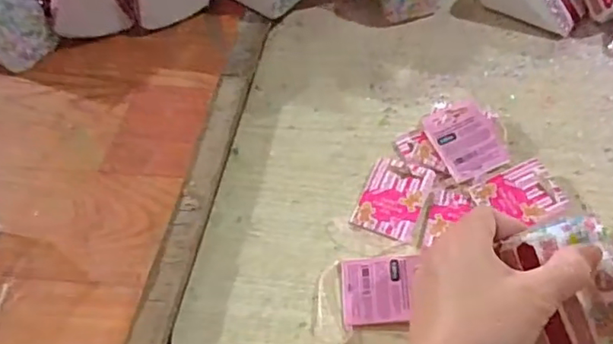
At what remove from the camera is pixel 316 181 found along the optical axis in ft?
1.449

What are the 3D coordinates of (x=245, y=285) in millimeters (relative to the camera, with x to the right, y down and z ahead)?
(-41, 78, 400)

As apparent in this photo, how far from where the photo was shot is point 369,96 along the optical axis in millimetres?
483

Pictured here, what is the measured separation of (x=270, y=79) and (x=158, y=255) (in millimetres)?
181

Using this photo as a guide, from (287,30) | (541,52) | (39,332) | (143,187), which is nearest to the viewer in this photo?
(39,332)

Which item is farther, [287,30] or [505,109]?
[287,30]

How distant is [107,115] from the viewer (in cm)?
48.3

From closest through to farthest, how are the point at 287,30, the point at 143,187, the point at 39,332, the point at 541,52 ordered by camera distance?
1. the point at 39,332
2. the point at 143,187
3. the point at 541,52
4. the point at 287,30

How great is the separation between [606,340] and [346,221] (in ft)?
0.607

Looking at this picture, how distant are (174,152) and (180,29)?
0.445 ft

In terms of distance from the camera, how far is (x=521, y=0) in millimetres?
492

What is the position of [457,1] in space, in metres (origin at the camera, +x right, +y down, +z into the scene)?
(0.142, -0.159, 0.535)

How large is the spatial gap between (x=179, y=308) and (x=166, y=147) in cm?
13.3

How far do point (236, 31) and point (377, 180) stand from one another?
0.656 feet

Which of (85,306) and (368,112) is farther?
(368,112)

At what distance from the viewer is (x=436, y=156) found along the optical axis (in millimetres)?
424

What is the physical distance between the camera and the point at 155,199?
1.428 feet

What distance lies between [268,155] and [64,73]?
0.200m

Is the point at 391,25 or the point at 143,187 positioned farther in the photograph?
the point at 391,25

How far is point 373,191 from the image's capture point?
16.65 inches

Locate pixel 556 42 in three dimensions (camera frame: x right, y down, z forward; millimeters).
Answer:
(217, -112, 489)

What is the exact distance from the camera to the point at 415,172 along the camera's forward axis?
16.61 inches

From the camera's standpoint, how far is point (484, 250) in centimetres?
30.8
